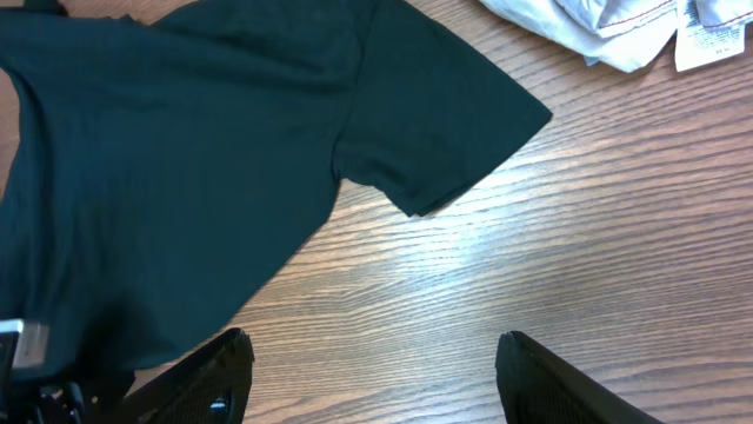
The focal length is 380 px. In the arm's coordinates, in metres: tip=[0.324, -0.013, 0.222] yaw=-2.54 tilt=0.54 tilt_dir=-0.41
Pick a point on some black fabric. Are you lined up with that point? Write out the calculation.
Black fabric: at (205, 117)
Going straight down, the gripper lands at: (460, 260)
Gap right in the image ≈ -0.265 m
Gap up in the image ≈ 0.140 m
Image right, in the arm's axes = (cos(yaw), sin(yaw)) = (cos(-2.54), sin(-2.54)) = (-0.824, -0.566)
Image up, in the arm's axes = (-sin(yaw), cos(yaw)) = (0.566, -0.824)
Move = gap right × image right + gap up × image up = -0.265 × (-0.824, -0.566) + 0.140 × (0.566, -0.824) = (0.298, 0.035) m
Goal = tip + move = (0.324, -0.013) + (0.298, 0.035) = (0.622, 0.022) m
Distance to move = √(0.298² + 0.035²) = 0.300 m
Lined up (within 0.02 m)? 0.300 ≥ 0.02, so no
